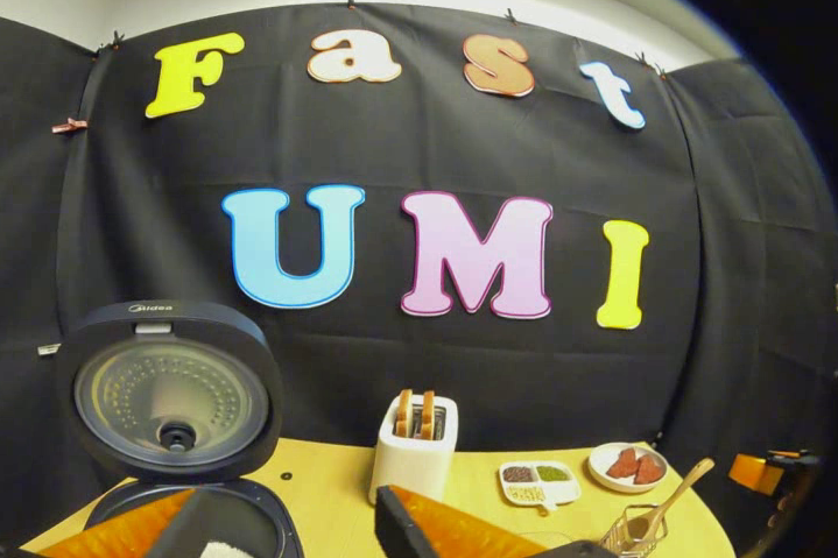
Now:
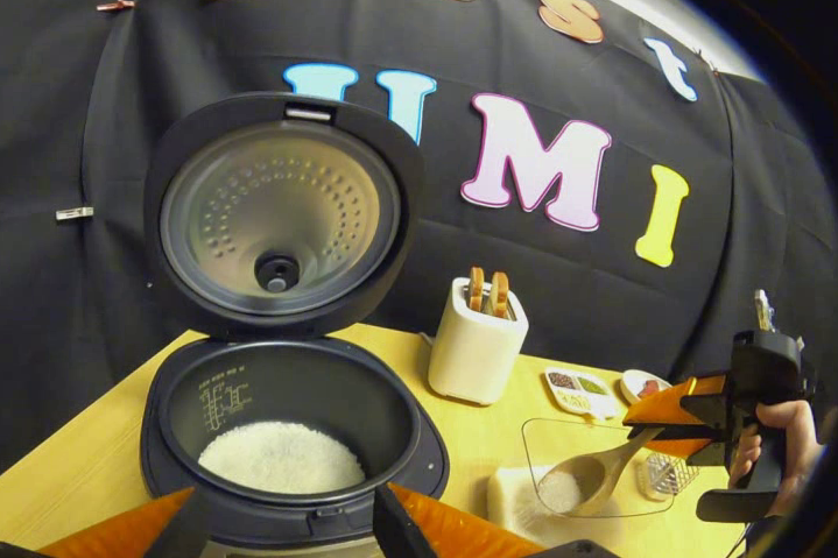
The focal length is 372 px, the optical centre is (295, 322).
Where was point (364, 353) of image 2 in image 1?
[264, 491]
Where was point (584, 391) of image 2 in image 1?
[541, 482]
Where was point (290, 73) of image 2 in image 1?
[228, 203]
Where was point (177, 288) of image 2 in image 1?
[103, 449]
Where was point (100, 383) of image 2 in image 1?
[87, 495]
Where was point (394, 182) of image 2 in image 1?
[249, 369]
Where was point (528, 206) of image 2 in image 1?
[472, 307]
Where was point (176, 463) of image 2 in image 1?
out of view
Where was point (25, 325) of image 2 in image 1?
[19, 443]
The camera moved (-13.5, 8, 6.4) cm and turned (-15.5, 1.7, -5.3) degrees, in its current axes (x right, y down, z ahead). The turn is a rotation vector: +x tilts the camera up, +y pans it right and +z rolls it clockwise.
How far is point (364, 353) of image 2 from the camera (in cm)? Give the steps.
Same point in image 1: (264, 491)
Lens distortion: too large to triangulate
Estimated depth ≈ 37.8 cm
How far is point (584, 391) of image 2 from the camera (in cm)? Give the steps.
Same point in image 1: (541, 482)
Lens distortion: too large to triangulate
Estimated depth ≈ 54.4 cm
